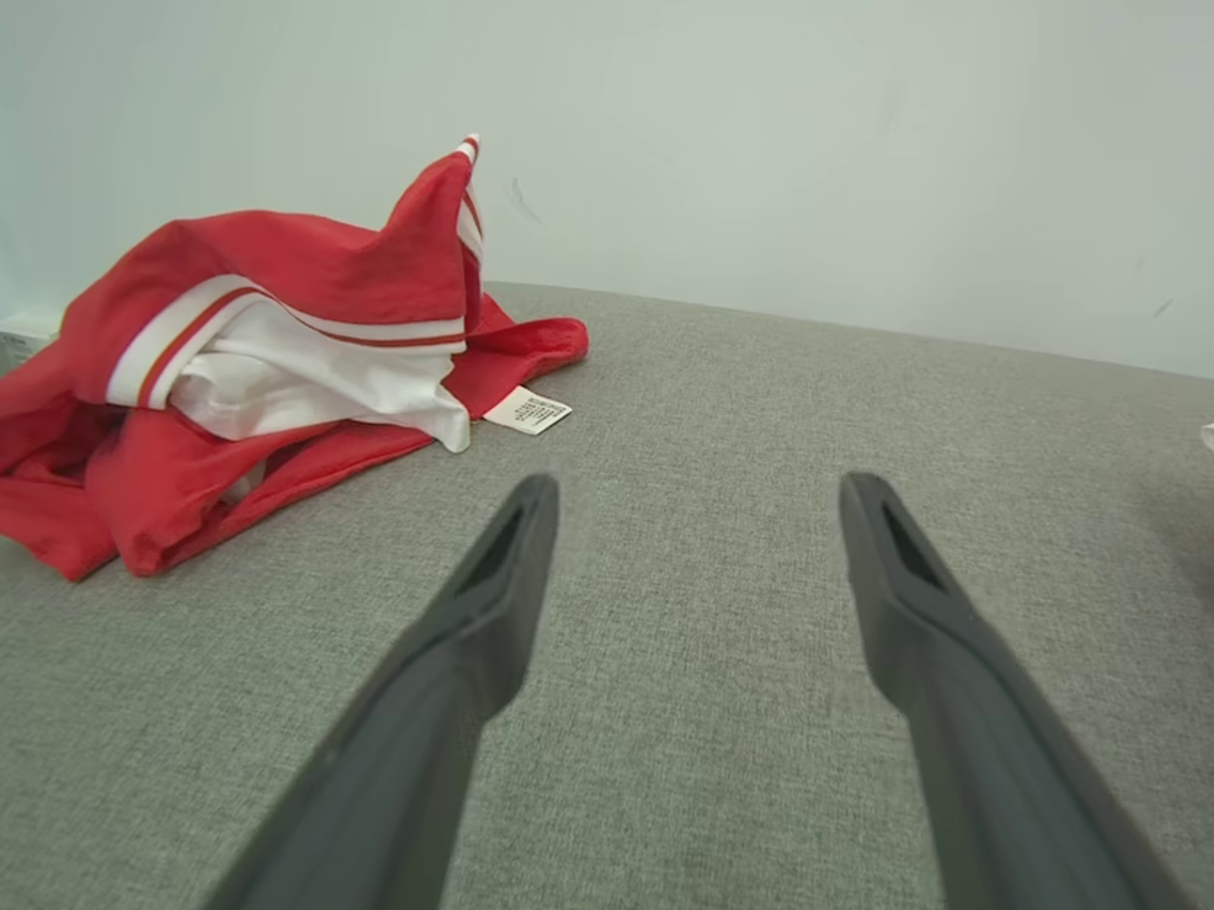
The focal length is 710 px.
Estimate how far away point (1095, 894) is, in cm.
5.1
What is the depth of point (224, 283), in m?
0.250
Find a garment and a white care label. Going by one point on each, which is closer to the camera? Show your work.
Garment: pixel (291, 345), depth ≈ 26.0 cm
White care label: pixel (524, 411), depth ≈ 31.7 cm
Depths: 26.0 < 31.7
Closer: garment
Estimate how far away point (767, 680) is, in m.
0.208
